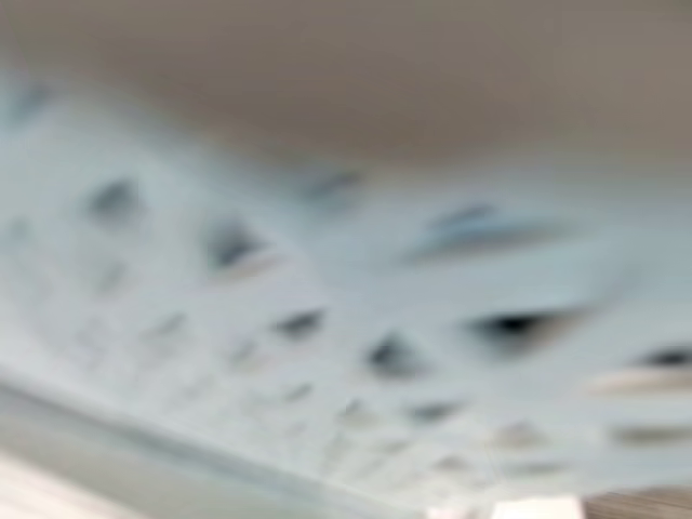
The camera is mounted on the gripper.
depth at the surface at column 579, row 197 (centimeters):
3.6
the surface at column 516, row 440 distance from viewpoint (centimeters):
6.7
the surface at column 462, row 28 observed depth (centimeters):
2.8
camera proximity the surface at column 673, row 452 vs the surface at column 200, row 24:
surface at column 200, row 24
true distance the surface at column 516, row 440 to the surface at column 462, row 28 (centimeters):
7.1
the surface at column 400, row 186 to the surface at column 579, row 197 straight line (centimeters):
1.9
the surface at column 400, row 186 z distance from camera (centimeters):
3.9
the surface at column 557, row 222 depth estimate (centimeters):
3.9
